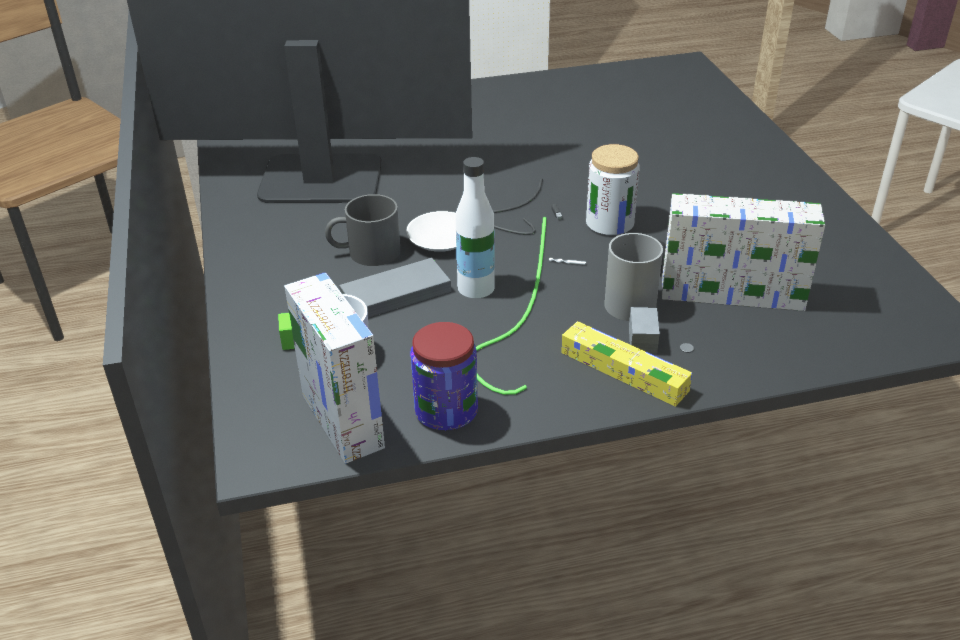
How much farther the mug at (x=632, y=276) is than the box at (x=336, y=366) from the camera: 1ft.
The distance of the surface at (x=309, y=363) from the monitor at (x=307, y=80) is about 2ft.
The monitor at (x=307, y=80) lies at roughly 6ft from the camera.
The distance from the camera to the surface at (x=713, y=522) exceeds that to the surface at (x=711, y=282) by 2ft.
Of the surface at (x=241, y=175) and the surface at (x=309, y=363), the lower depth value goes to the surface at (x=309, y=363).
